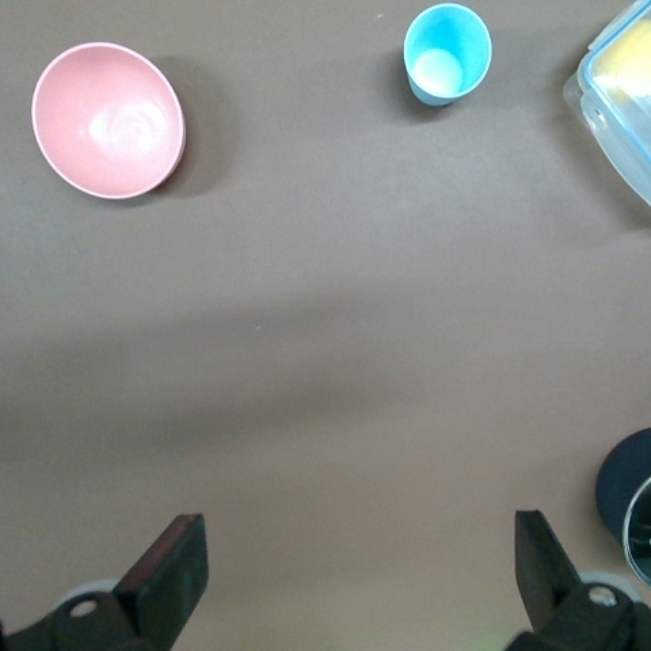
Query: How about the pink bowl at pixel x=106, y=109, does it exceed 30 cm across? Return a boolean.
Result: false
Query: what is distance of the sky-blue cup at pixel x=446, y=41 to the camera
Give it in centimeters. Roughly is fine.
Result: 50 cm
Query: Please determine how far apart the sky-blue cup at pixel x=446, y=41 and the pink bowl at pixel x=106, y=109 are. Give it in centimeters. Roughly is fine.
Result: 34 cm
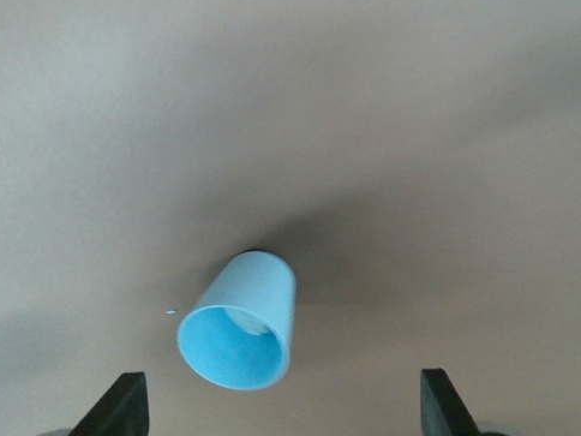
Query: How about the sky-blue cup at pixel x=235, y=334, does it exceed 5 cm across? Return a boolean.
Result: true
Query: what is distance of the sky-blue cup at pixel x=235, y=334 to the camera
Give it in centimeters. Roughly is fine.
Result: 36 cm
